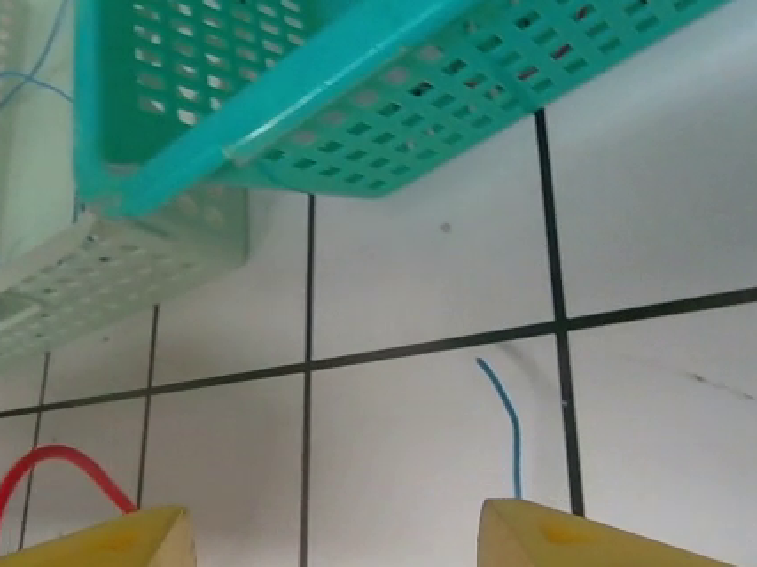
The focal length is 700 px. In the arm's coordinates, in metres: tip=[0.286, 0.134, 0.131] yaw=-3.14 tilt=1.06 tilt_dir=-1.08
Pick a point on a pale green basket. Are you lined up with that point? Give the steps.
Pale green basket: pixel (11, 268)
Spot straight below the gripper: (641, 555)
Gap right in the picture ≈ -0.189 m
Gap up in the picture ≈ 0.108 m
Picture right, in the arm's axes = (cos(yaw), sin(yaw)) = (cos(-3.14), sin(-3.14)) = (-1.000, -0.002)
Picture up, in the arm's axes = (-sin(yaw), cos(yaw)) = (0.002, -1.000)
Move = gap right × picture right + gap up × picture up = -0.189 × (-1.000, -0.002) + 0.108 × (0.002, -1.000) = (0.189, -0.108) m
New position = tip + move = (0.286, 0.134) + (0.189, -0.108) = (0.475, 0.026) m
Length of the move = √(0.189² + (-0.108)²) = 0.218 m
Lined up (within 0.02 m)? 0.218 ≥ 0.02, so no
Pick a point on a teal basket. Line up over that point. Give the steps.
Teal basket: pixel (243, 61)
Spot straight below the gripper: (641, 555)
Gap right in the picture ≈ -0.095 m
Gap up in the picture ≈ 0.176 m
Picture right, in the arm's axes = (cos(yaw), sin(yaw)) = (cos(-3.14), sin(-3.14)) = (-1.000, -0.002)
Picture up, in the arm's axes = (-sin(yaw), cos(yaw)) = (0.002, -1.000)
Move = gap right × picture right + gap up × picture up = -0.095 × (-1.000, -0.002) + 0.176 × (0.002, -1.000) = (0.095, -0.176) m
New position = tip + move = (0.286, 0.134) + (0.095, -0.176) = (0.381, -0.042) m
Length of the move = √(0.095² + (-0.176)²) = 0.200 m
Lined up before the move (within 0.02 m)? 0.200 ≥ 0.02, so no
